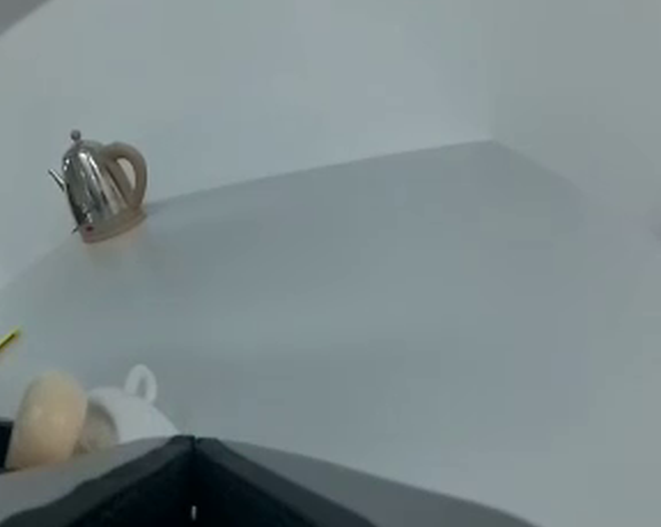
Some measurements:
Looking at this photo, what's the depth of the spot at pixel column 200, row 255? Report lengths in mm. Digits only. 449
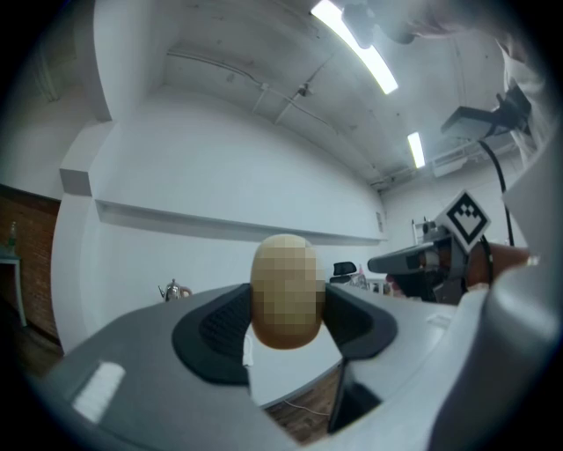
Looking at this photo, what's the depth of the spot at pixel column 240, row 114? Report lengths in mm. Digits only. 1320
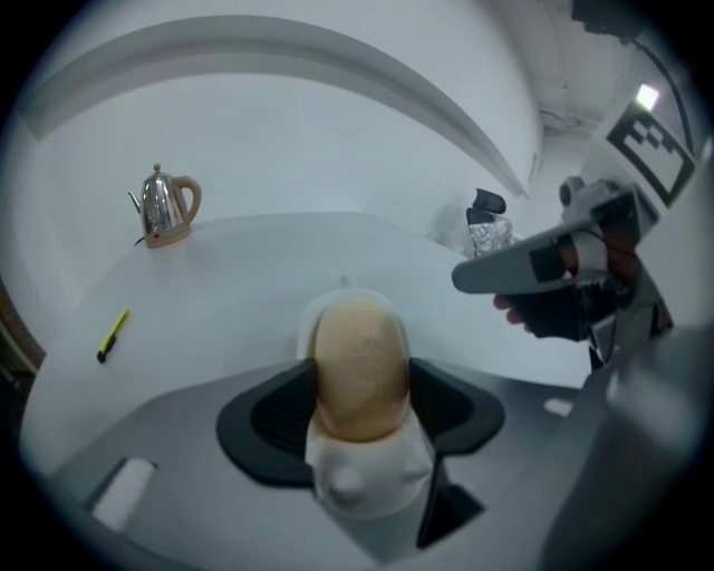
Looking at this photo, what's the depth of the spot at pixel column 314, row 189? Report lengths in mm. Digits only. 654
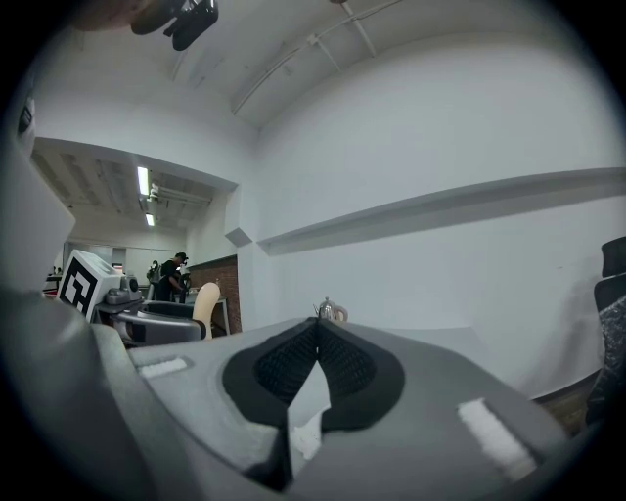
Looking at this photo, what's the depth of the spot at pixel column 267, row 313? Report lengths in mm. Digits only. 1317
